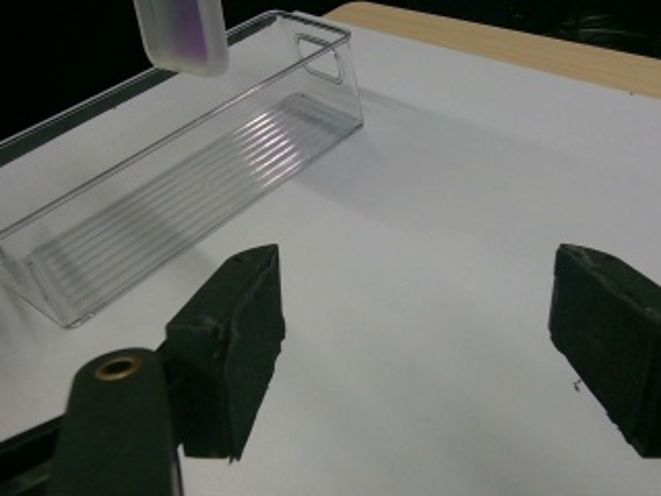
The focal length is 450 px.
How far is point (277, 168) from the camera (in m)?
0.338
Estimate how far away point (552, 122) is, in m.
0.327
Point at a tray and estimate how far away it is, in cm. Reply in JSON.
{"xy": [102, 236], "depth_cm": 31.3}
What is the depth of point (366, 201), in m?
0.301
